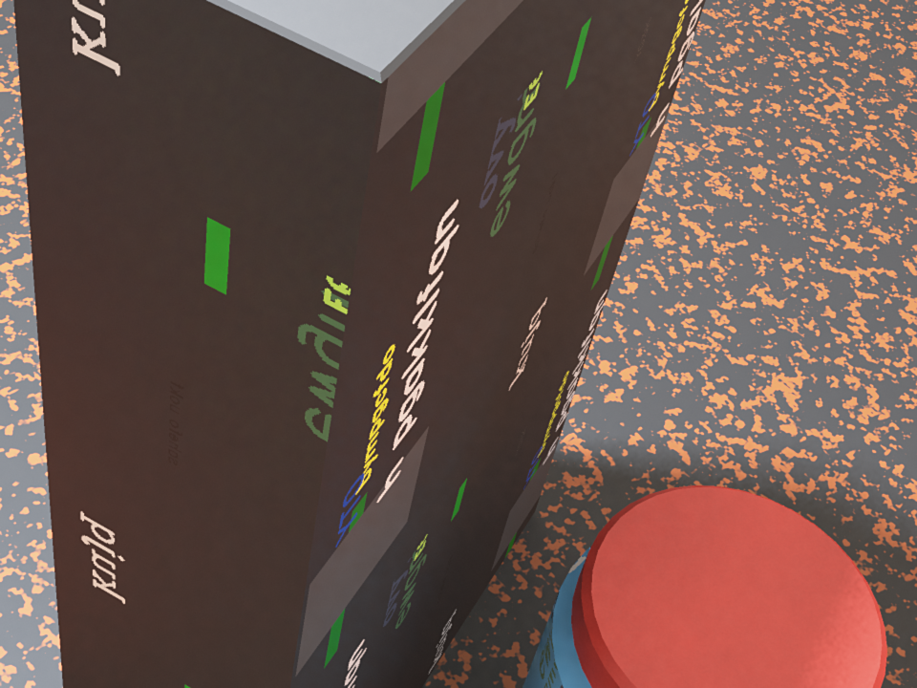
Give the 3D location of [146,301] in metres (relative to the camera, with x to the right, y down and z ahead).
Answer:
(-0.049, -0.007, 0.237)

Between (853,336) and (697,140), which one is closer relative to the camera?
(853,336)

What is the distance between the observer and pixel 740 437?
55.0 centimetres

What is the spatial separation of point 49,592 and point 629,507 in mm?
195

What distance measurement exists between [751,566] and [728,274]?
26.0 centimetres

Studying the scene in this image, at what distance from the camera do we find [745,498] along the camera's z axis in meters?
0.376

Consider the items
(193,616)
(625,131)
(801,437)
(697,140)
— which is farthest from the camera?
(697,140)

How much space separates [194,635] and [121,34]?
0.140 meters

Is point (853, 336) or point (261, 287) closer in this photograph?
point (261, 287)

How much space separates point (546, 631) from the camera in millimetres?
374

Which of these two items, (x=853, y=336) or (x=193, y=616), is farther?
(x=853, y=336)

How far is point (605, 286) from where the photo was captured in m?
0.422

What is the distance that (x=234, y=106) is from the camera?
0.657 ft

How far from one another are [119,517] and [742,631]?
14.9 cm

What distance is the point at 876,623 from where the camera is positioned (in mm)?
357

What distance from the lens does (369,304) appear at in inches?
8.80

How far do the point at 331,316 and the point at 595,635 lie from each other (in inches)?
6.00

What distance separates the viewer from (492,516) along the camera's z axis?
0.430m

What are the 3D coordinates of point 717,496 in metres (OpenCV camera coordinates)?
(0.064, 0.038, 0.375)

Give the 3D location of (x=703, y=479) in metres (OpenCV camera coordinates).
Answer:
(0.086, 0.048, 0.534)

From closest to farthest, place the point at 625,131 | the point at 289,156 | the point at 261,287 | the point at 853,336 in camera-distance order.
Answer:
the point at 289,156
the point at 261,287
the point at 625,131
the point at 853,336

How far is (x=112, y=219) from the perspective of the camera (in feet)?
0.750

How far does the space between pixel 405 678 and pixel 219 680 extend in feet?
0.402
